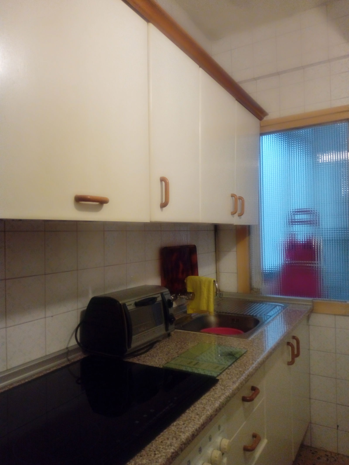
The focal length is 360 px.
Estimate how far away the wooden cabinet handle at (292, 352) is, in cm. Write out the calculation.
Edges: (290, 342), (291, 365)
Real size ≈ 11.3 cm
Apparent size = √((291 - 290)² + (365 - 342)²) = 23 px
Depth = focal length · real size / apparent size = 360 · 11.3 / 23 = 176.9 cm
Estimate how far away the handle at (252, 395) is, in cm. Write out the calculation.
Edges: (257, 387), (244, 402)
Real size ≈ 6.8 cm
Apparent size = √((257 - 244)² + (402 - 387)²) = 20 px
Depth = focal length · real size / apparent size = 360 · 6.8 / 20 = 122.4 cm
